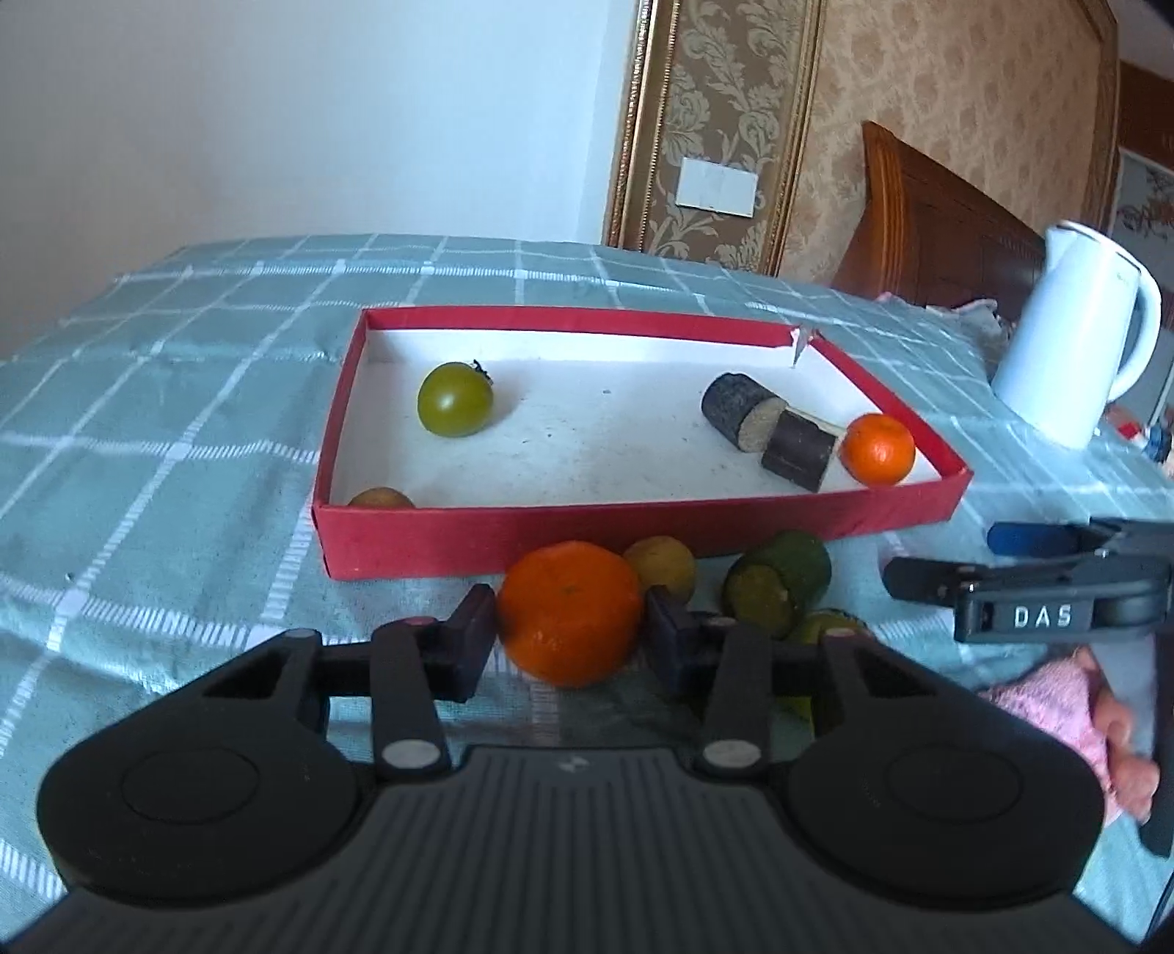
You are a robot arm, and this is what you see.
Leaving out the nearer of the orange at x=569, y=601 and the green fruit at x=454, y=402 to the camera, is the green fruit at x=454, y=402 the one left? Format: JSON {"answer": "yes"}
Suppose the green fruit at x=454, y=402 were placed in the orange at x=569, y=601's spot. Would it appear smaller in the camera image than it does now? Format: JSON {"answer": "no"}
If detections are sorted by top-left-origin y in descending order, which comes first, the green fruit at x=454, y=402 or the orange at x=569, y=601? Format: JSON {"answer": "the orange"}
